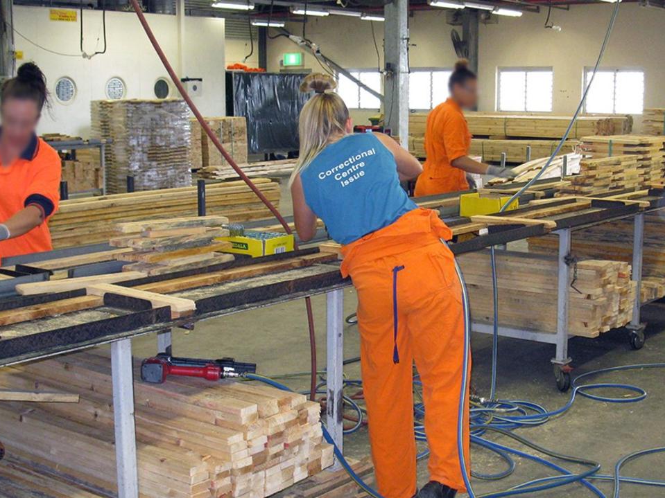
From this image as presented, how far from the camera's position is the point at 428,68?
2339cm

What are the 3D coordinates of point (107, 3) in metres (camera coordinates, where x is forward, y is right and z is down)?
(15.80, -3.90, -4.27)

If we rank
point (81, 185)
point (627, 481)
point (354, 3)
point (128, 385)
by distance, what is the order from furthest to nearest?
point (354, 3), point (81, 185), point (627, 481), point (128, 385)

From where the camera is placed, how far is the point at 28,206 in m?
4.09

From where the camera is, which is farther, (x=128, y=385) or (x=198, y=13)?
(x=198, y=13)

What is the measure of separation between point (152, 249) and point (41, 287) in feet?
1.93

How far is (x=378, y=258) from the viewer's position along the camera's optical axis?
3.55m

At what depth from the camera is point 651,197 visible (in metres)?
6.84

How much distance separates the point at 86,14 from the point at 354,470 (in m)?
12.5

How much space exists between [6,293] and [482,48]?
20.4 metres

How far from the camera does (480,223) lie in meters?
5.18

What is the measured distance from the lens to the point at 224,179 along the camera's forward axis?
40.5 ft

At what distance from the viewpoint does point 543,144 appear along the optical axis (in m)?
17.6

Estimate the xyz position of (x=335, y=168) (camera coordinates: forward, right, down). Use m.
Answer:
(3.59, 0.01, -0.32)

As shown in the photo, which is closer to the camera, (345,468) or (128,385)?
(128,385)

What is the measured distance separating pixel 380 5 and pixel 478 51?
17.2 ft

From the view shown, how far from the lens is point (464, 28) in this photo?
22.3 metres

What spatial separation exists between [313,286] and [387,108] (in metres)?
8.92

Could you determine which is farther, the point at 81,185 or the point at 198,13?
the point at 198,13

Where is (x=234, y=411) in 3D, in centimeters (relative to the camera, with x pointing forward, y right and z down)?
(330, -36, 59)

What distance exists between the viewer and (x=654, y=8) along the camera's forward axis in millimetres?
19611

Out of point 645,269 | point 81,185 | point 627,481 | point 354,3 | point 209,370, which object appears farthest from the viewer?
point 354,3

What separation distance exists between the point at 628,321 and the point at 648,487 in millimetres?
2030
